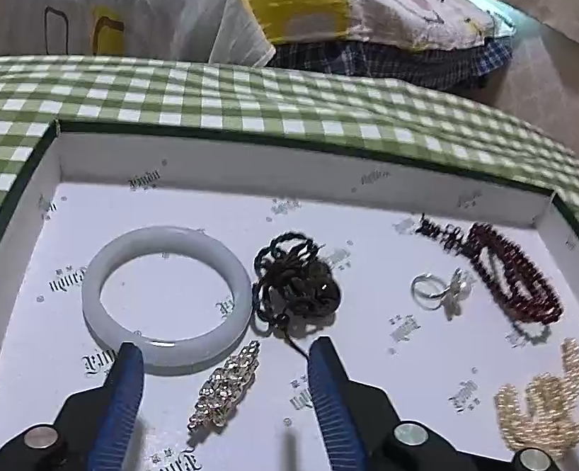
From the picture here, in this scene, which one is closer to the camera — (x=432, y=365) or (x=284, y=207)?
(x=432, y=365)

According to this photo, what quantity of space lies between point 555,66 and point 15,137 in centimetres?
176.1

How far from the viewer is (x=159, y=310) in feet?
0.547

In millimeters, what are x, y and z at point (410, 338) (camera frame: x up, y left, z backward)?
(-46, -56, -189)

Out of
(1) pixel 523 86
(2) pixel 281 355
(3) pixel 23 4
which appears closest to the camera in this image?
(2) pixel 281 355

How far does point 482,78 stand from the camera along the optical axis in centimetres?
153.6

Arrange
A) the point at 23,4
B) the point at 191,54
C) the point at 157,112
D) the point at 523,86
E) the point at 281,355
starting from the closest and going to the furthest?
1. the point at 281,355
2. the point at 157,112
3. the point at 191,54
4. the point at 23,4
5. the point at 523,86

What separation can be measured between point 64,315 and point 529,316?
230 millimetres

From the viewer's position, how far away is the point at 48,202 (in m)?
0.191

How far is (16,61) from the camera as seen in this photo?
0.359 metres

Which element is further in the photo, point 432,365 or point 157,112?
point 157,112

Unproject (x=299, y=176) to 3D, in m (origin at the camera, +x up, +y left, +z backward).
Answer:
(0.032, -0.005, -0.236)

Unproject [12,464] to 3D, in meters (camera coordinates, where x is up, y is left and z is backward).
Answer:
(-0.042, 0.049, -0.059)

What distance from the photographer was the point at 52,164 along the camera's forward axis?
0.192m

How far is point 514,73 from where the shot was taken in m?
1.467

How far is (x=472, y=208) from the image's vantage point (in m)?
0.269

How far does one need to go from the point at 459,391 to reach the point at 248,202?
14.2 cm

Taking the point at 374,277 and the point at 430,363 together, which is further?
the point at 374,277

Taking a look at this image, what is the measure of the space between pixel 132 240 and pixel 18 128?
0.142 metres

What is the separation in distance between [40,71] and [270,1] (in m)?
0.277

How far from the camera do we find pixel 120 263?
0.578 feet

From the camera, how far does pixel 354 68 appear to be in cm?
62.6

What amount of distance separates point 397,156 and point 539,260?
0.427 ft
